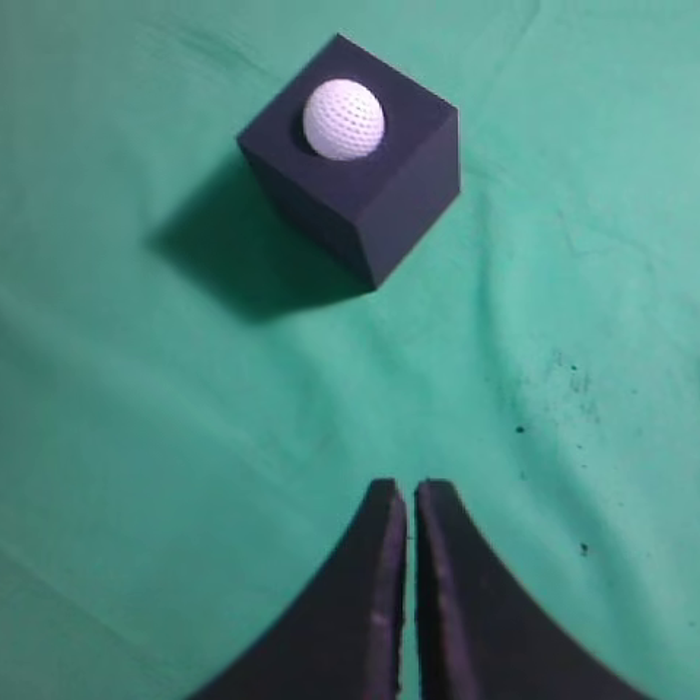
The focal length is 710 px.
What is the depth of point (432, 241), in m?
0.44
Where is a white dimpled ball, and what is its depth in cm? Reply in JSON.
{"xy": [343, 117], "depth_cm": 35.3}
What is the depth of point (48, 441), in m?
0.41
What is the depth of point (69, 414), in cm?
41.4
